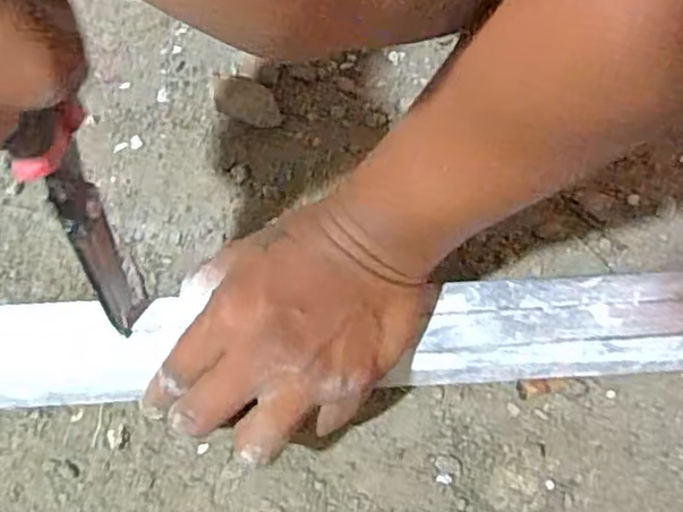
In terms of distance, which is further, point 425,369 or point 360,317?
point 425,369

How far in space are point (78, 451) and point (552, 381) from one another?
22.9cm

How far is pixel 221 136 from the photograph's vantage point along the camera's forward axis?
44.7 cm

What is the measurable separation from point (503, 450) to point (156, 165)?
0.843 ft

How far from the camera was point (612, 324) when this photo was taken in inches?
13.00

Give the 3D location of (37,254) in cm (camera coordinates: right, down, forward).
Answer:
(-16.7, -0.1, 41.3)

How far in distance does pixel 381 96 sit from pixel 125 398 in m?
0.235

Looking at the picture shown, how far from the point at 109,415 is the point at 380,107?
23.7 centimetres

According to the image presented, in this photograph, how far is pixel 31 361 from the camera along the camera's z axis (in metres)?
0.342

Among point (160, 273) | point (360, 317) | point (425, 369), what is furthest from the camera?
point (160, 273)

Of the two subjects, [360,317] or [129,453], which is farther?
[129,453]

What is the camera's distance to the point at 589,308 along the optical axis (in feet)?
1.107

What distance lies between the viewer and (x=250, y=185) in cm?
43.0

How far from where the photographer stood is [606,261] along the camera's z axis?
1.284ft

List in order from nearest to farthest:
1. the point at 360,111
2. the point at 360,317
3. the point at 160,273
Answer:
the point at 360,317, the point at 160,273, the point at 360,111

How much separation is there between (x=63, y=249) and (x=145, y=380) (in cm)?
11.3

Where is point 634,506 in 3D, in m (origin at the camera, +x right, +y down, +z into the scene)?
(0.132, 0.112, 0.326)

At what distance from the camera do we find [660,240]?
398mm

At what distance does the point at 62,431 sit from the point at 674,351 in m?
0.293

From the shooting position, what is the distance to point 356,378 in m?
0.302

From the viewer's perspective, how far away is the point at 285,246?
0.307m

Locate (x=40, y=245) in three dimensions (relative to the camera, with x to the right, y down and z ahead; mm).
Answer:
(-168, -7, 417)
